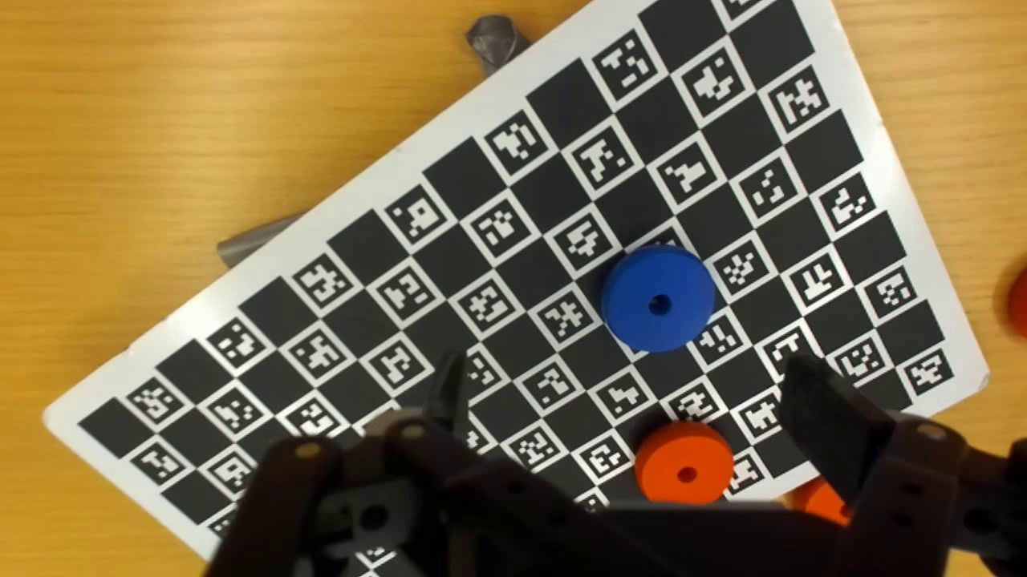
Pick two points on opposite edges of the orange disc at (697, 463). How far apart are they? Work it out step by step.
Physical size: about 3.6 cm
Endpoints: (635, 463), (732, 463)
Size in pixels = 732 - 635 = 97 px
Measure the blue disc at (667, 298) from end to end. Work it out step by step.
Physical size: about 3.7 cm
Endpoints: (602, 298), (713, 298)
Size in pixels = 713 - 602 = 111 px
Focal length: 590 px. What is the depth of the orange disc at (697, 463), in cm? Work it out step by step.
Distance from the camera = focal length * physical size / size in pixels = 590 * 3.6 / 97 = 21.9 cm
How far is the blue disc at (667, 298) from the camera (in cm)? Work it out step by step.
Distance from the camera = focal length * physical size / size in pixels = 590 * 3.7 / 111 = 19.7 cm
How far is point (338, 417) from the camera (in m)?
0.223
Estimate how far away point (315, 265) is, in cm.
20.0
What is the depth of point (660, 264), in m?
0.193
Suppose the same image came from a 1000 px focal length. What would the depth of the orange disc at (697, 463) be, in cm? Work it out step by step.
Distance from the camera = focal length * physical size / size in pixels = 1000 * 3.6 / 97 = 37.1 cm
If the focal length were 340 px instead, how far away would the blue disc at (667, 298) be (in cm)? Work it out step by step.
Distance from the camera = focal length * physical size / size in pixels = 340 * 3.7 / 111 = 11.3 cm
